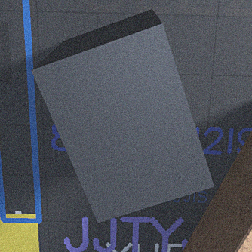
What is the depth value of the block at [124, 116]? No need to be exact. It's roughly 14 centimeters from the lens.
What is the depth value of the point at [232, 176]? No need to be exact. It's roughly 21 centimeters from the lens.
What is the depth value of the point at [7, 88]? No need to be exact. It's roughly 21 centimeters from the lens.
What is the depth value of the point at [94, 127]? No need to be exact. It's roughly 14 centimeters from the lens.
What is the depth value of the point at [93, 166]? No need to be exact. It's roughly 15 centimeters from the lens.
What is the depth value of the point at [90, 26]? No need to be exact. It's roughly 20 centimeters from the lens.
